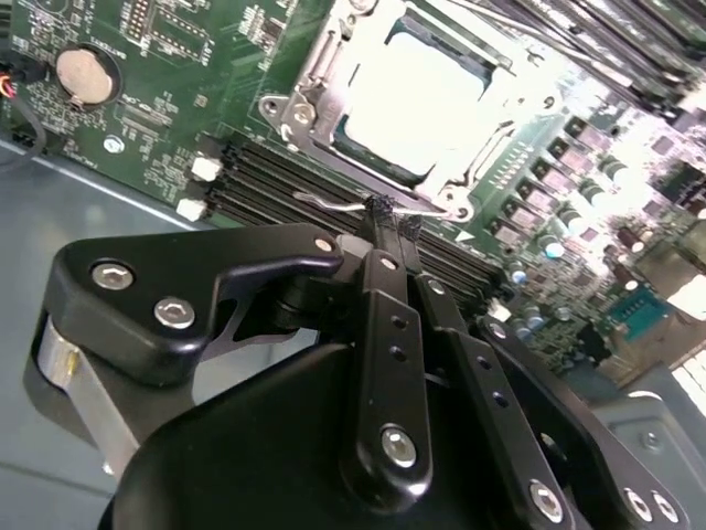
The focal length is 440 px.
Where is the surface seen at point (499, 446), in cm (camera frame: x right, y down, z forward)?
(2.4, 3.0, 7.1)

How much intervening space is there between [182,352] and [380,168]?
132mm

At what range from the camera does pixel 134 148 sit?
18.4cm

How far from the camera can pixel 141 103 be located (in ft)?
0.570

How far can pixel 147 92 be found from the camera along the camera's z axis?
171mm

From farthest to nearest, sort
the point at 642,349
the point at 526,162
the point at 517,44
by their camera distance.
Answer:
1. the point at 642,349
2. the point at 526,162
3. the point at 517,44

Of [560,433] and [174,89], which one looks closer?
[560,433]

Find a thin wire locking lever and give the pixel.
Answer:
[344,207]

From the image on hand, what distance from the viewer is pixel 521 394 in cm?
10.3

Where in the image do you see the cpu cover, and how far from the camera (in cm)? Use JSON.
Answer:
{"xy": [311, 88], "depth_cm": 16.4}

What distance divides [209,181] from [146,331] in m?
0.122

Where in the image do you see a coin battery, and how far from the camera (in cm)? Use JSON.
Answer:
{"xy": [87, 72], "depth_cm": 16.2}

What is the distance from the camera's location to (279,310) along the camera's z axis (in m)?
0.108

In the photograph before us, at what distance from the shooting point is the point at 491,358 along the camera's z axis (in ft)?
0.316

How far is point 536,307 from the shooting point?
22.7 centimetres

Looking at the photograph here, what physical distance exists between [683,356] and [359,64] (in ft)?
0.627

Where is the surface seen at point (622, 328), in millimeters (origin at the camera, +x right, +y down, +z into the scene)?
(141, 34, 226)

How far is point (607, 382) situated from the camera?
0.222 m

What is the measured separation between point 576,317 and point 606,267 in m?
0.032

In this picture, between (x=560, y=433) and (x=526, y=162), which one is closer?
(x=560, y=433)
